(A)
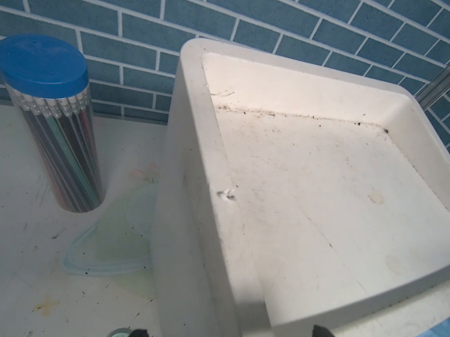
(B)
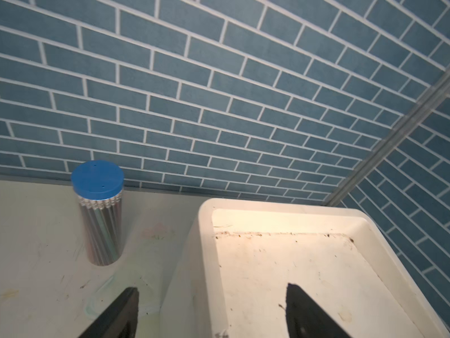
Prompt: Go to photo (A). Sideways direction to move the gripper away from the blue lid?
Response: right

